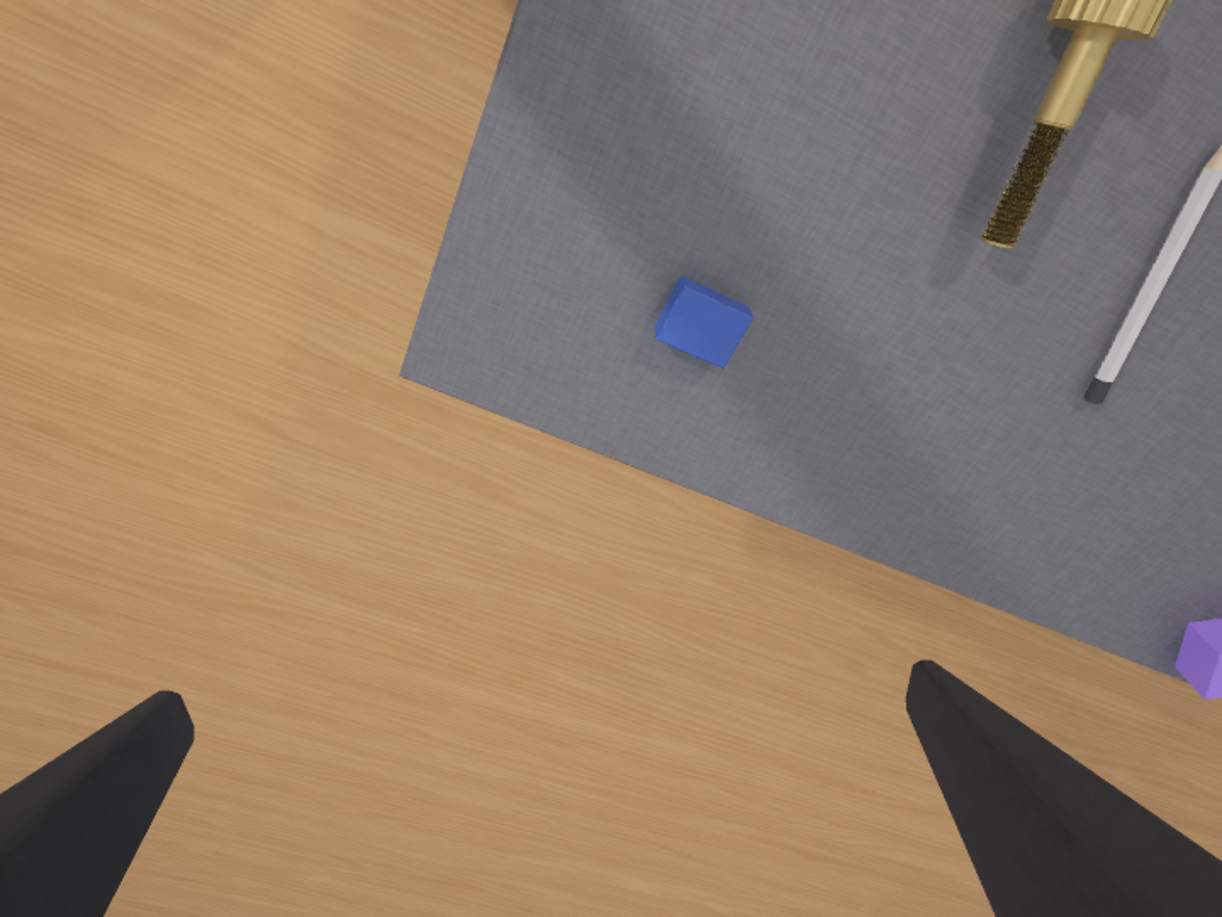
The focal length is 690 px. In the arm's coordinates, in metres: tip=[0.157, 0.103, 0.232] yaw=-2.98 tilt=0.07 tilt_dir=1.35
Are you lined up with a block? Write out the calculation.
Block: pixel (703, 321)
Going straight down, the gripper lands at: (595, 236)
Error right in the image ≈ 0.052 m
Error up in the image ≈ -0.038 m
Image right, in the arm's axes = (cos(yaw), sin(yaw)) = (cos(-2.98), sin(-2.98)) = (-0.987, -0.161)
Image up, in the arm's axes = (-sin(yaw), cos(yaw)) = (0.161, -0.987)
Move = error right × image right + error up × image up = 0.052 × (-0.987, -0.161) + (-0.038) × (0.161, -0.987) = (-0.057, 0.029) m
Goal = tip + move = (0.157, 0.103) + (-0.057, 0.029) = (0.100, 0.132) m
Distance to move = √((-0.057)² + 0.029²) = 0.064 m
Lined up (within 0.02 m)? 0.064 ≥ 0.02, so no
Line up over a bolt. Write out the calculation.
Bolt: pixel (1068, 95)
Going straight down, the gripper lands at: (595, 236)
Error right in the image ≈ 0.192 m
Error up in the image ≈ 0.055 m
Image right, in the arm's axes = (cos(yaw), sin(yaw)) = (cos(-2.98), sin(-2.98)) = (-0.987, -0.161)
Image up, in the arm's axes = (-sin(yaw), cos(yaw)) = (0.161, -0.987)
Move = error right × image right + error up × image up = 0.192 × (-0.987, -0.161) + 0.055 × (0.161, -0.987) = (-0.181, -0.085) m
Goal = tip + move = (0.157, 0.103) + (-0.181, -0.085) = (-0.024, 0.018) m
Distance to move = √((-0.181)² + (-0.085)²) = 0.200 m
Already lined up (within 0.02 m)? 0.200 ≥ 0.02, so no
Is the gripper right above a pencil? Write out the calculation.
Pencil: pixel (1156, 277)
Going straight down, the gripper lands at: (595, 236)
Error right in the image ≈ 0.268 m
Error up in the image ≈ -0.026 m
Image right, in the arm's axes = (cos(yaw), sin(yaw)) = (cos(-2.98), sin(-2.98)) = (-0.987, -0.161)
Image up, in the arm's axes = (-sin(yaw), cos(yaw)) = (0.161, -0.987)
Move = error right × image right + error up × image up = 0.268 × (-0.987, -0.161) + (-0.026) × (0.161, -0.987) = (-0.269, -0.017) m
Goal = tip + move = (0.157, 0.103) + (-0.269, -0.017) = (-0.112, 0.086) m
Distance to move = √((-0.269)² + (-0.017)²) = 0.270 m
Lined up (within 0.02 m)? 0.270 ≥ 0.02, so no
